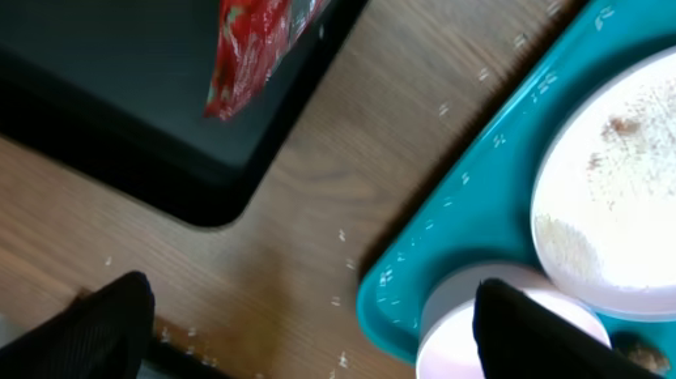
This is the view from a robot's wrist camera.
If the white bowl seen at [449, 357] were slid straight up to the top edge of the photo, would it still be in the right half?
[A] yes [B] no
A
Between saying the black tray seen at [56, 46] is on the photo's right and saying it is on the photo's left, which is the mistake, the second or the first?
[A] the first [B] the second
A
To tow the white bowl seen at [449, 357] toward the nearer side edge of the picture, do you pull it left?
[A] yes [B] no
B
